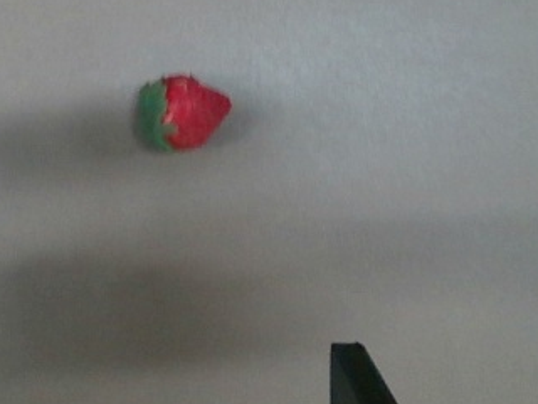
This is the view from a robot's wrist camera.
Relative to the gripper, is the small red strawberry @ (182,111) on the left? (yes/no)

no

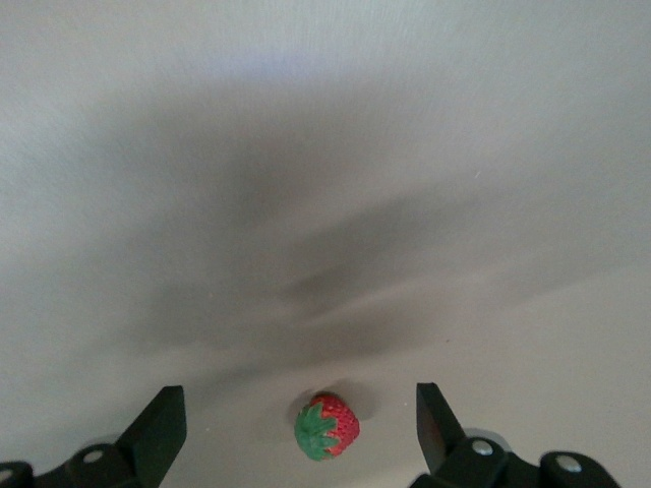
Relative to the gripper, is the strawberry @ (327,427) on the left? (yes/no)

no

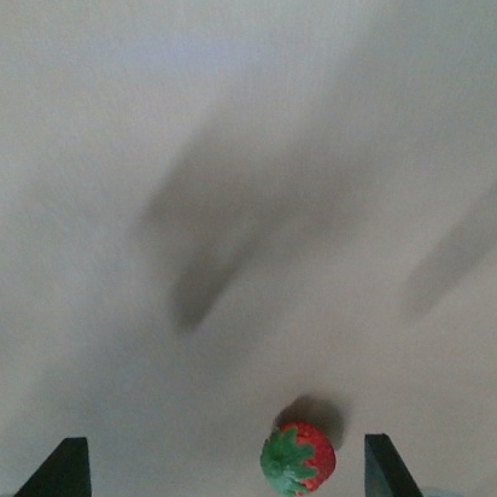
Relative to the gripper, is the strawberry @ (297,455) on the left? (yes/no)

no

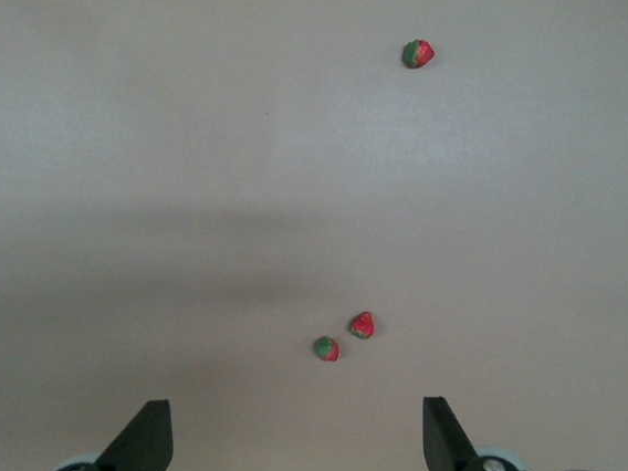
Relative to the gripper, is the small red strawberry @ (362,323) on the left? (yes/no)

no

